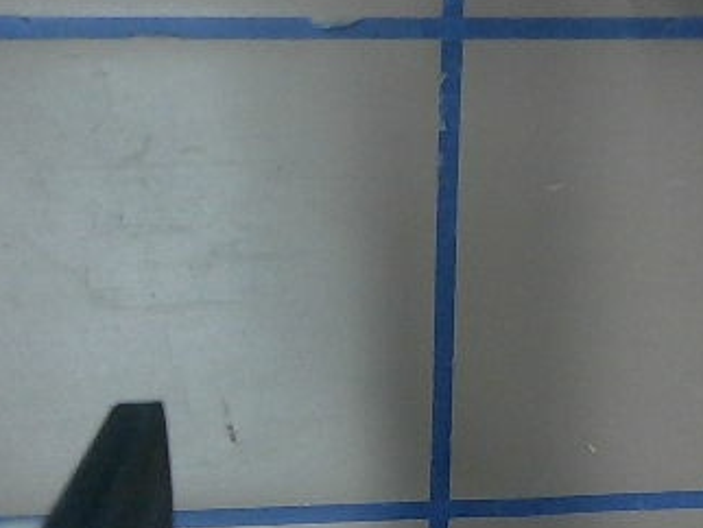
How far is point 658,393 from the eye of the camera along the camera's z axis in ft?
1.680

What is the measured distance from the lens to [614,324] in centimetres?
50.1

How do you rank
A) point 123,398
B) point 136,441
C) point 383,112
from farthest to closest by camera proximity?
point 123,398 > point 383,112 > point 136,441

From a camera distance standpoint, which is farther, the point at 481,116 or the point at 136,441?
the point at 481,116

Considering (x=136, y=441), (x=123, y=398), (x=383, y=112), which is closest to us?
(x=136, y=441)

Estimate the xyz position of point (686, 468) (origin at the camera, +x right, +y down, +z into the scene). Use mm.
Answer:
(171, 104, 524)

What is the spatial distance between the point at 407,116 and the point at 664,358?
0.178m

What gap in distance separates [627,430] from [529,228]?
0.119 metres

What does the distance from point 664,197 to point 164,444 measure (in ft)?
1.259

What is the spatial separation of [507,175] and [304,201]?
0.096m

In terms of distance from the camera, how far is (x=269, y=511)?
0.524 m

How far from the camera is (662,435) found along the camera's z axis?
1.702ft

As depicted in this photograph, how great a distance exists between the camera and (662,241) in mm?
489

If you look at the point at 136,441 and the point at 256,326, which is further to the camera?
the point at 256,326

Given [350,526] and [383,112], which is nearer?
[383,112]

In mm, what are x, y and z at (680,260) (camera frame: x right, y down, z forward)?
(160, -1, 492)

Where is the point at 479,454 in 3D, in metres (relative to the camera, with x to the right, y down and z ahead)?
(0.064, 0.095, 0.519)

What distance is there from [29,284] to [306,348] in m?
0.133

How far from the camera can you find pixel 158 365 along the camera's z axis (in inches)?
19.67

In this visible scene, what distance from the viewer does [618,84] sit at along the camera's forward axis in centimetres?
46.7

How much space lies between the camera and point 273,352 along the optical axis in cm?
50.0

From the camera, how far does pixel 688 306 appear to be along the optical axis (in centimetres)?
49.9

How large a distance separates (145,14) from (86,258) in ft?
0.384
